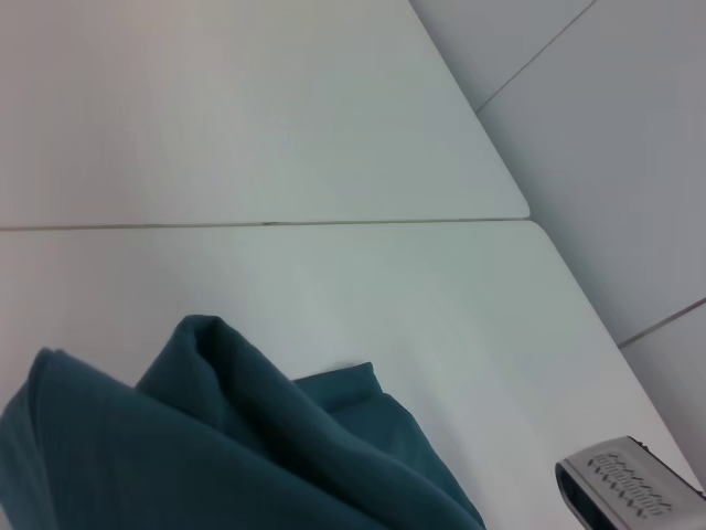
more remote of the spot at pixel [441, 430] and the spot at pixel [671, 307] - the spot at pixel [671, 307]
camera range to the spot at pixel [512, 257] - 0.800 metres
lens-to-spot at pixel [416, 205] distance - 0.729 metres
